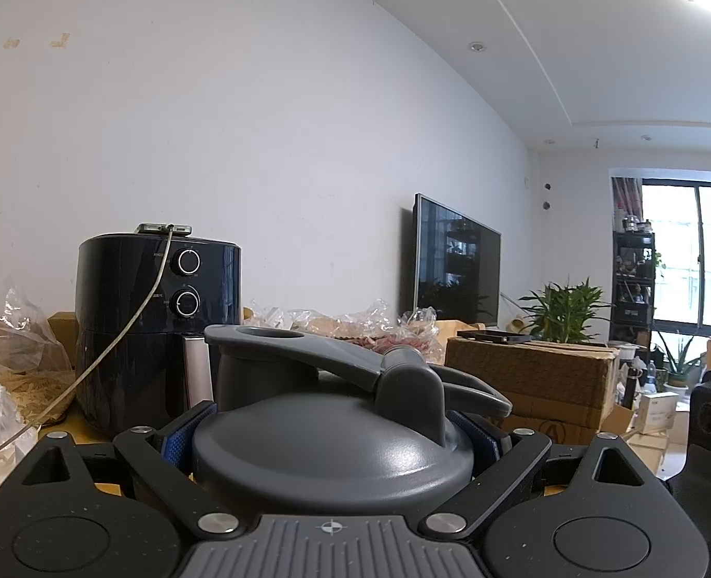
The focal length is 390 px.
Depth estimate for point (x=298, y=360), please. Use mm.
=> 98 mm
Depth estimate for point (x=504, y=364), please. Use mm.
=> 467 mm
Depth estimate for point (x=588, y=355), please. Use mm.
=> 396 mm
Depth estimate for point (x=351, y=404), please. Use mm.
=> 96 mm
Depth estimate for point (x=562, y=317), please. Use mm.
=> 1768 mm
